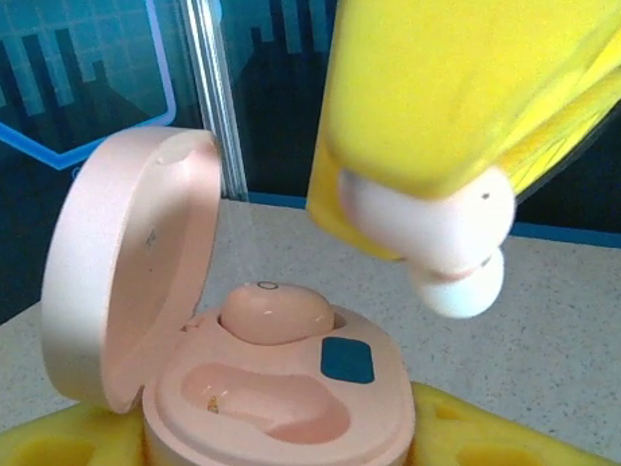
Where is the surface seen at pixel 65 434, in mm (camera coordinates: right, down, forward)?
(-32, 26, 66)

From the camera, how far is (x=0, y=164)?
55.5cm

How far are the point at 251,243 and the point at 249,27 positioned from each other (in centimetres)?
31.6

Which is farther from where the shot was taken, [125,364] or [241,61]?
[241,61]

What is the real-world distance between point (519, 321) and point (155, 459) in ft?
1.57

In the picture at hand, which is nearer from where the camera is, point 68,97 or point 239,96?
point 68,97

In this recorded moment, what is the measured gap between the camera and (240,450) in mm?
60

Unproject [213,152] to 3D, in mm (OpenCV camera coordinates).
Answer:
(-18, -15, 94)

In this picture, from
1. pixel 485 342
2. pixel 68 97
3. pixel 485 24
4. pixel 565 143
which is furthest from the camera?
pixel 68 97

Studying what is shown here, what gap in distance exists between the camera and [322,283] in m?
0.58

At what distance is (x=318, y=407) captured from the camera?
73 millimetres

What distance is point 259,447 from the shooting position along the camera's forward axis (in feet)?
0.20

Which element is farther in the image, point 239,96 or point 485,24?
point 239,96

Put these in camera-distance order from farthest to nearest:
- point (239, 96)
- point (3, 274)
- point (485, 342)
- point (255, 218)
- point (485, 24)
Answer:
point (239, 96), point (255, 218), point (3, 274), point (485, 342), point (485, 24)

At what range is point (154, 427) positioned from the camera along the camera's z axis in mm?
65

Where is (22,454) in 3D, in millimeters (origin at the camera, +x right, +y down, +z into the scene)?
(-36, 28, 62)

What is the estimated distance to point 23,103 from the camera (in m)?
0.57

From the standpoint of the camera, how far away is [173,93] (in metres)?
0.76

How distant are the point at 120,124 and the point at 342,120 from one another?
70.0 centimetres

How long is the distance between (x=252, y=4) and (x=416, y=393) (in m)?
0.74

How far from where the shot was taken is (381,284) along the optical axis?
568 mm
